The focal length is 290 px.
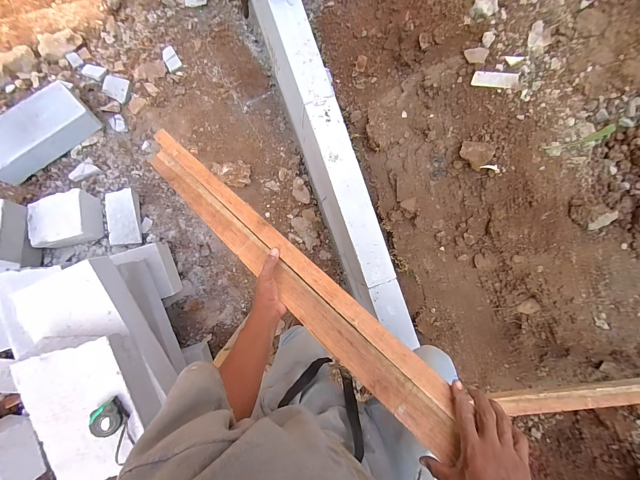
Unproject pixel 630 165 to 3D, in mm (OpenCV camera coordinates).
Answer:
(919, -222, 845)

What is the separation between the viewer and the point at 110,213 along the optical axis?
1058 mm

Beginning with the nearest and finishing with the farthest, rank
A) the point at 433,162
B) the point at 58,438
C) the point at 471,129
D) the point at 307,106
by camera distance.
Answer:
the point at 58,438, the point at 307,106, the point at 471,129, the point at 433,162

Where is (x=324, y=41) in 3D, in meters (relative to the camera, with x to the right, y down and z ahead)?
(0.021, -0.866, 1.243)

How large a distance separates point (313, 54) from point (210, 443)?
0.955 metres

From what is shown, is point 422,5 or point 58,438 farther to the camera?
point 422,5

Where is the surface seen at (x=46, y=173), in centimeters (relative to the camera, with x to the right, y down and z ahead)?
(-108.1, -26.4, 114.0)

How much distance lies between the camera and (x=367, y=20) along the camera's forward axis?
3.729 ft

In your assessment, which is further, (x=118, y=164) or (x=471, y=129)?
(x=118, y=164)

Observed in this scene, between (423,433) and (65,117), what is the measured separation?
58.76 inches

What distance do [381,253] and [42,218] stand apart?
116.8cm

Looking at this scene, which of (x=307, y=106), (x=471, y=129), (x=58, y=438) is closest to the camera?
(x=58, y=438)

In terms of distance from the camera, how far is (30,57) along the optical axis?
1.223 metres

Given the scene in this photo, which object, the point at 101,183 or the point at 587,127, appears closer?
the point at 587,127

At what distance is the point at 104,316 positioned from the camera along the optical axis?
71.9 centimetres

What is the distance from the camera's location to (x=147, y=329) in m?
0.809

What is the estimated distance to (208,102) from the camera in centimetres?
122.1

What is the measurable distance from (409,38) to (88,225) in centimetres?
134.3

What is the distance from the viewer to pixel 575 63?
0.861 metres

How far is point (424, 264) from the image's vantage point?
1.239m

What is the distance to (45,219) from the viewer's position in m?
1.001

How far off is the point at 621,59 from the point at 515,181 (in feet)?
1.443

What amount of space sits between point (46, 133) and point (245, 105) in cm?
74.1
